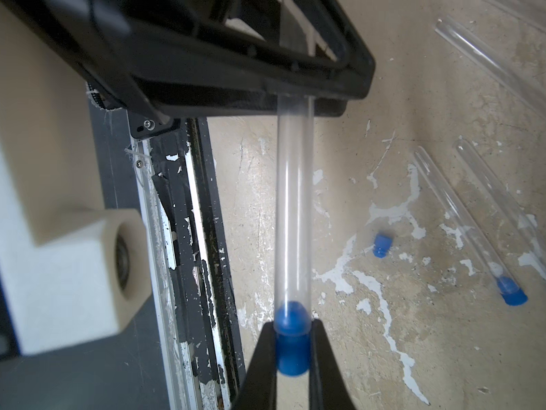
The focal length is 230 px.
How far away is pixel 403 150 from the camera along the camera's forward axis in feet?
0.76

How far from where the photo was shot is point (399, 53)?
0.23 m

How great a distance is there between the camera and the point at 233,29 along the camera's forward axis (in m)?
0.06

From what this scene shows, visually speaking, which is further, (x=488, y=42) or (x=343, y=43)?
(x=488, y=42)

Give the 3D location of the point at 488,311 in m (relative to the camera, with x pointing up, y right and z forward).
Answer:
(-0.097, 0.210, 0.208)

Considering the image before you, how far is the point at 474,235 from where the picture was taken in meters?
0.21

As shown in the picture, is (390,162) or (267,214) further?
(267,214)

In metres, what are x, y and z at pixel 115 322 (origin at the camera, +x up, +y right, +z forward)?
(-0.028, -0.040, 0.062)

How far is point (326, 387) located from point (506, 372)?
27.4 centimetres

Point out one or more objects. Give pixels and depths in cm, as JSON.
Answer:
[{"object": "blue stopper", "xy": [292, 359], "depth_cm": 8.1}]

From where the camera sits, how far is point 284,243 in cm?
8.6

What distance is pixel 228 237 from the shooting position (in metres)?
0.29

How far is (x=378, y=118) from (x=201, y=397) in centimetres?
38.6

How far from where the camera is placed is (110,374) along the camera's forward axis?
350mm

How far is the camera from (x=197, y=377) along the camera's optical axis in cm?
30.7

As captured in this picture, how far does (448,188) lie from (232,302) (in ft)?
0.90

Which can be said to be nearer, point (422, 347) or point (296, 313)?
point (296, 313)

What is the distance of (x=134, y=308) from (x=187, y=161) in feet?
0.87
